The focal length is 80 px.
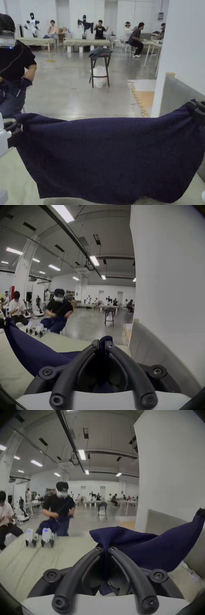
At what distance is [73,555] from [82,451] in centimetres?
444.7

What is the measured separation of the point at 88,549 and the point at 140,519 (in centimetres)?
112.5

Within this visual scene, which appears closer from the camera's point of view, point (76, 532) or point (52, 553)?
point (52, 553)

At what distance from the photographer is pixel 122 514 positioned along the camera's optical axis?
14.527 feet

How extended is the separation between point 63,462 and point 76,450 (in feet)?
5.019

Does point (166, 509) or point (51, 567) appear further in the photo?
point (166, 509)

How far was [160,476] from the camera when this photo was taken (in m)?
0.783

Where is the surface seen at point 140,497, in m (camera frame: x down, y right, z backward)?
(-0.299, 0.740, -1.331)

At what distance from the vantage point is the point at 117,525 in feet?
8.636

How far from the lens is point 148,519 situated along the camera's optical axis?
3.166 feet

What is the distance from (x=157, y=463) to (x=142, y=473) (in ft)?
1.480

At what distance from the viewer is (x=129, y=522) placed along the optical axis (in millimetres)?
2831

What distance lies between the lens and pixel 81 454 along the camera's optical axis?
10.993 ft

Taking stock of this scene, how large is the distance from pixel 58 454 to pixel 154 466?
828.9 centimetres

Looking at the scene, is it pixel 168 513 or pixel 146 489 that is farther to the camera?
pixel 146 489

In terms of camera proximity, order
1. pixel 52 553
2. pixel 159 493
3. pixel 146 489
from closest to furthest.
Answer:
1. pixel 52 553
2. pixel 159 493
3. pixel 146 489

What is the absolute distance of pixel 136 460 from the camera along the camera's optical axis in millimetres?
3666

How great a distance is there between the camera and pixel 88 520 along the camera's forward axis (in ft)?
10.356

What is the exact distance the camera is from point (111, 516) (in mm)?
3931

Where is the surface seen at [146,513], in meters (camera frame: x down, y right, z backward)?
(0.015, 0.756, -1.168)

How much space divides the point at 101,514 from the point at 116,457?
7.134m

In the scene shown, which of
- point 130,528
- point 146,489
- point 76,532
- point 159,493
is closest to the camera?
point 159,493

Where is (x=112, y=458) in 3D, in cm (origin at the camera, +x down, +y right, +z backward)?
(-588.4, 104.4, -680.7)
